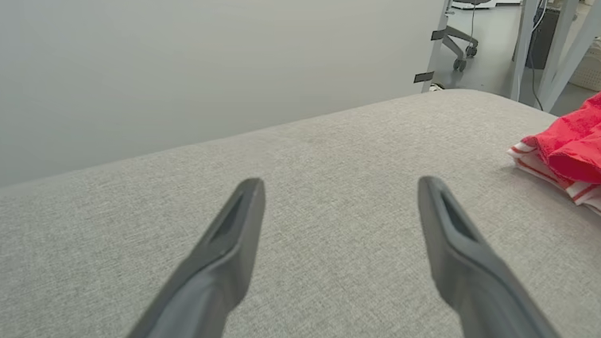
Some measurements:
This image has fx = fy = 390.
Does the surface at (488, 40) lie farther from the camera than the surface at (18, 1)? (Y/N) Y.
Kindly provide the distance between the surface at (100, 26) and the surface at (83, 145). In inches, please. Around 6.3 inches.
Distance from camera to the surface at (316, 248) minus distance to the surface at (209, 279): what is it (inches)? Around 6.5 inches.
Distance of the surface at (83, 145) from the lens (inches)? Around 20.9 inches.
